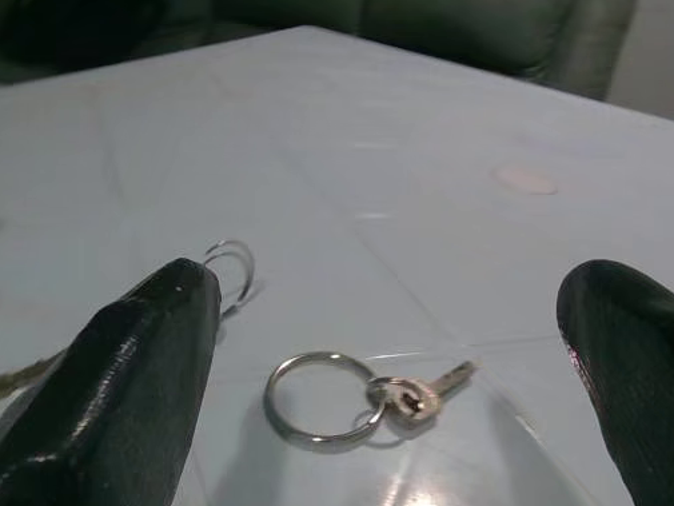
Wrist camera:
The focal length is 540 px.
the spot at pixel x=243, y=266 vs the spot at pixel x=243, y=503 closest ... the spot at pixel x=243, y=503
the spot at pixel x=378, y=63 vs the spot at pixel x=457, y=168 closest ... the spot at pixel x=457, y=168
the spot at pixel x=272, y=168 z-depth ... 35.2 cm
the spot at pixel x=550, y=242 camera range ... 31.8 cm
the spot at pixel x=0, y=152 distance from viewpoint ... 31.5 cm
